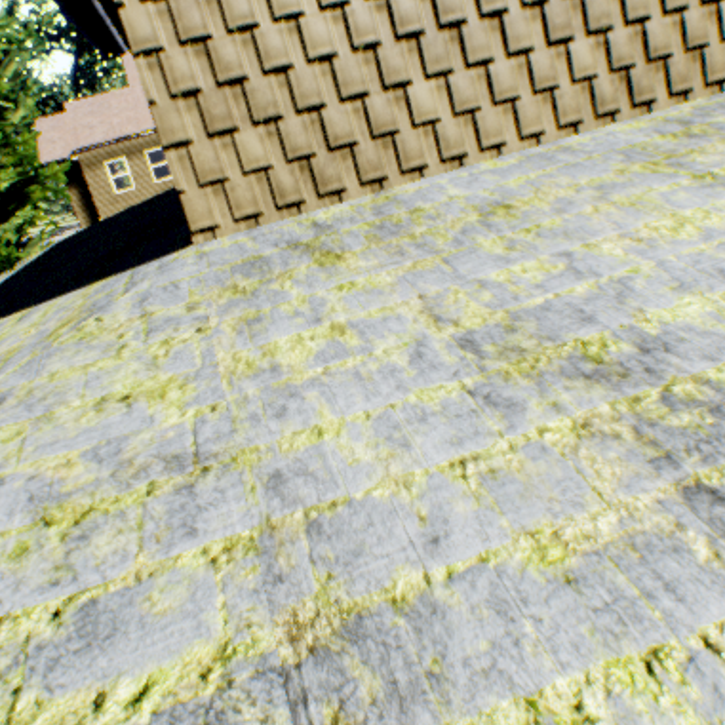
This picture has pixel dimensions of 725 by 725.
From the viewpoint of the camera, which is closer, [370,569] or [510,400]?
[370,569]

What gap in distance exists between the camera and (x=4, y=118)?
575 inches

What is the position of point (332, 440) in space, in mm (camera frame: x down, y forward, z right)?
(283, 2260, -121)

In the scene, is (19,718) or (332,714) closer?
(332,714)

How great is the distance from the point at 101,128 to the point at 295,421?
31168 millimetres

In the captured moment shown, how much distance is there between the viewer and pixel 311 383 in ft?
8.46

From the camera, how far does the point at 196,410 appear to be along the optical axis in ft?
8.41

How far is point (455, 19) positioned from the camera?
417 centimetres

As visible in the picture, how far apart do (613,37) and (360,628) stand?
15.2 ft

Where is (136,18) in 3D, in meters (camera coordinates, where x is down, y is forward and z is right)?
(-2.17, 3.64, -1.43)

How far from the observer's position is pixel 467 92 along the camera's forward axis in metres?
4.36

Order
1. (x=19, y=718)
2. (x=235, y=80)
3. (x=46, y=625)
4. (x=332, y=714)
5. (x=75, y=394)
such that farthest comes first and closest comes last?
1. (x=235, y=80)
2. (x=75, y=394)
3. (x=46, y=625)
4. (x=19, y=718)
5. (x=332, y=714)

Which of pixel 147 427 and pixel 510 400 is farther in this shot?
pixel 147 427

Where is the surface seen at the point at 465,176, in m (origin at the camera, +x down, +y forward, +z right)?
(-1.35, 4.37, 0.72)

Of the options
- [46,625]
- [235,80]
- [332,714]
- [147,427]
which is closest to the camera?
[332,714]

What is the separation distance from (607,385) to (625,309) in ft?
1.77

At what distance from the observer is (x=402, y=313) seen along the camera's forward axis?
293 cm

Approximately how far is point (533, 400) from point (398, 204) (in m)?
2.27

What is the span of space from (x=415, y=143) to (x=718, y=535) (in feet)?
11.2

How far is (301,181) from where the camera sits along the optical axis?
13.9 ft

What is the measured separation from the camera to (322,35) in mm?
3967

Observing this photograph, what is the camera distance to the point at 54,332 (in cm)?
364

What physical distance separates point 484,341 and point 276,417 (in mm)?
932
